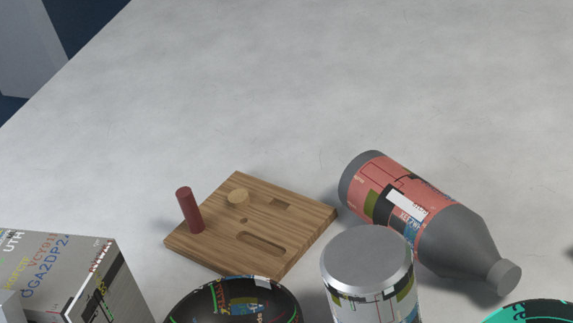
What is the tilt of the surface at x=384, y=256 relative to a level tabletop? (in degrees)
0
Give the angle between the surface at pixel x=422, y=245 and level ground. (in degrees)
66
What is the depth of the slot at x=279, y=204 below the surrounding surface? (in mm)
7
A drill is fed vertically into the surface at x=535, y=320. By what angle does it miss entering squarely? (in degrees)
87
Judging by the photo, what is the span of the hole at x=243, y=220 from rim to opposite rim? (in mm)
9
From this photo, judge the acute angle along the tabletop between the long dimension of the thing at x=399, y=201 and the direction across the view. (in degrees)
54
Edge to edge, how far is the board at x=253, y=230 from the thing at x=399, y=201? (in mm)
11
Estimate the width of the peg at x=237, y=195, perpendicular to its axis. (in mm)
23
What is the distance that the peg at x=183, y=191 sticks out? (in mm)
53
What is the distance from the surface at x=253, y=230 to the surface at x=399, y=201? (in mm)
166
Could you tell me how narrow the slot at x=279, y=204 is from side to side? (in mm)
11
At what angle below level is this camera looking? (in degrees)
39
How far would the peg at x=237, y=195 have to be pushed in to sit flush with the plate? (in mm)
9
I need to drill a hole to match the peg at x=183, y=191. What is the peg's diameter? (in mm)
17
